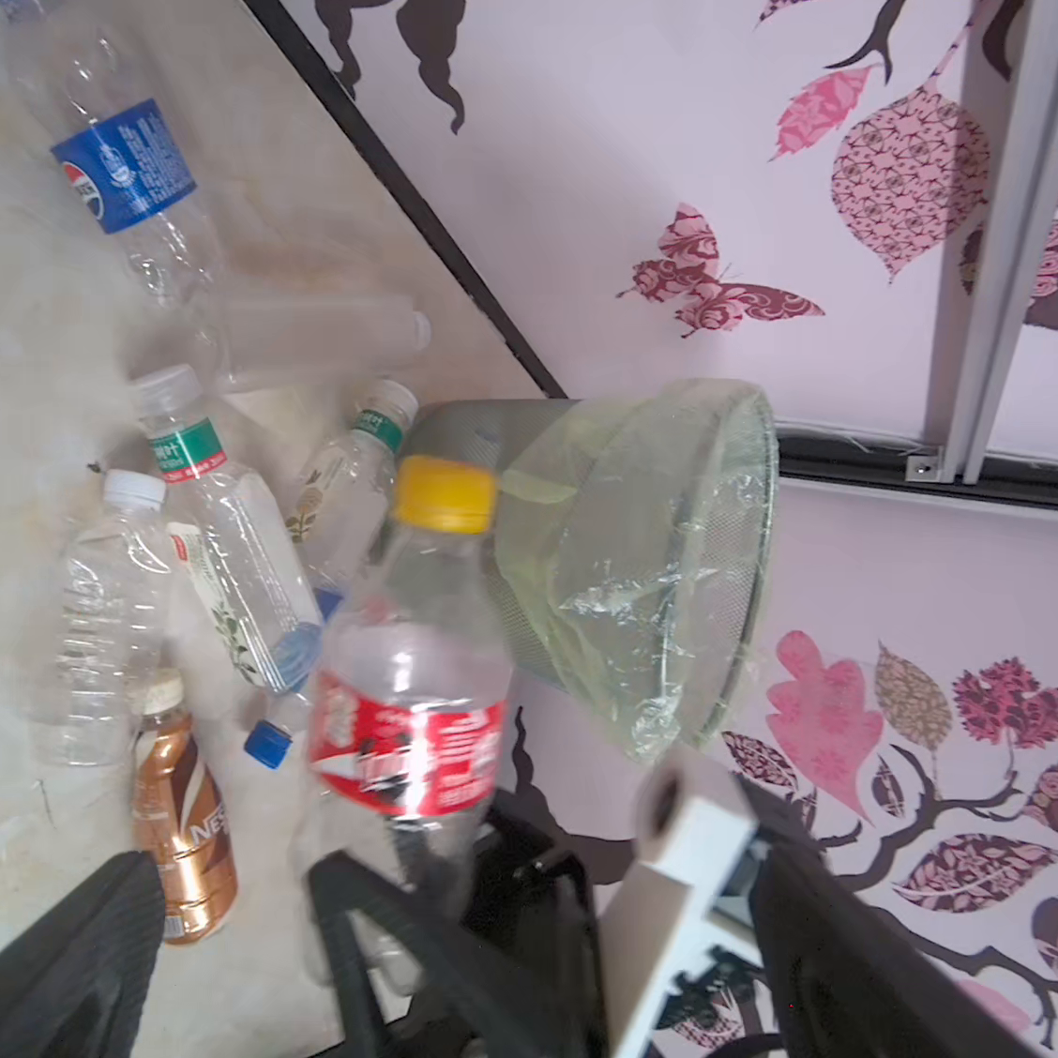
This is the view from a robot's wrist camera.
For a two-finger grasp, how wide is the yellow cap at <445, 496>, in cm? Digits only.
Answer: 1.9
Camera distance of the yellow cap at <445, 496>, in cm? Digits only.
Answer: 18.4
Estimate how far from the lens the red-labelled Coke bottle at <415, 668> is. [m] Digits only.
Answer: 0.177
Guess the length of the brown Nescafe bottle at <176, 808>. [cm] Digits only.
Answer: 15.5
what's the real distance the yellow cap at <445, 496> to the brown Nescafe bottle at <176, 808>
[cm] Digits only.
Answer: 32.9
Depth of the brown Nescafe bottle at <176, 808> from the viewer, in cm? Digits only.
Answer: 40.1
